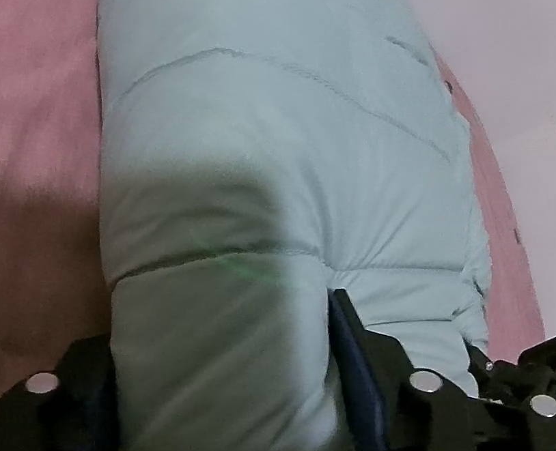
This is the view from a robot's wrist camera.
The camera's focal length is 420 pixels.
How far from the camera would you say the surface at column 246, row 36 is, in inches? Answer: 4.3 inches
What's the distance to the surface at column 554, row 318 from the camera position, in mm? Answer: 795 millimeters
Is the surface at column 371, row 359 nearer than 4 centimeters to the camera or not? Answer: no
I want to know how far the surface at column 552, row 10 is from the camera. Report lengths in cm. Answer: 69.3 centimeters
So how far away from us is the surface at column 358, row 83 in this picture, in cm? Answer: 14.0 centimeters
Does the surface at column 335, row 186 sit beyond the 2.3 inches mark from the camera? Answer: yes
